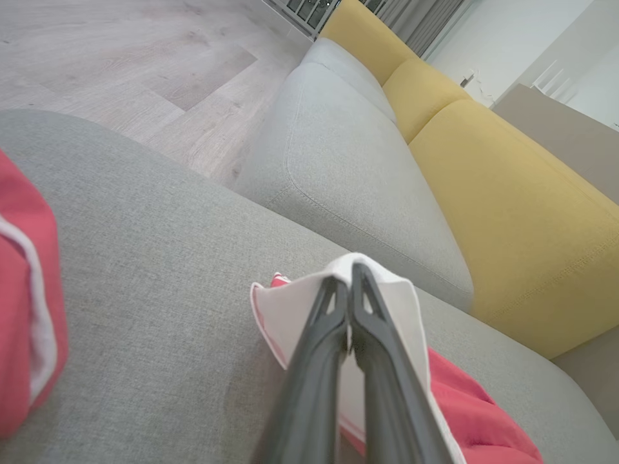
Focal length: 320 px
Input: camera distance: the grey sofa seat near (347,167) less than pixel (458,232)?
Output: yes
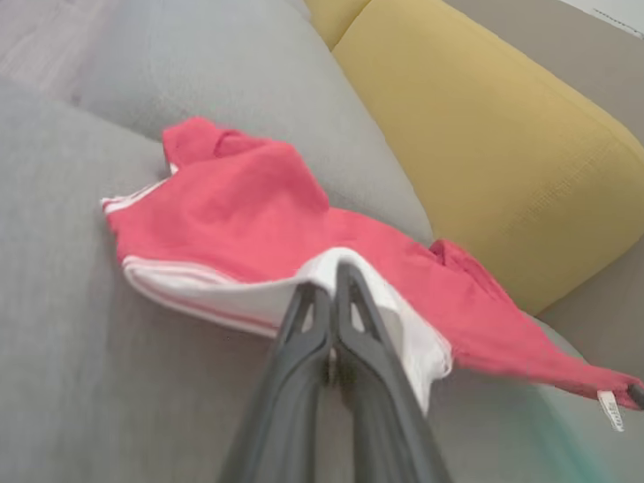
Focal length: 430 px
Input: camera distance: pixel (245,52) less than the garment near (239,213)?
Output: no
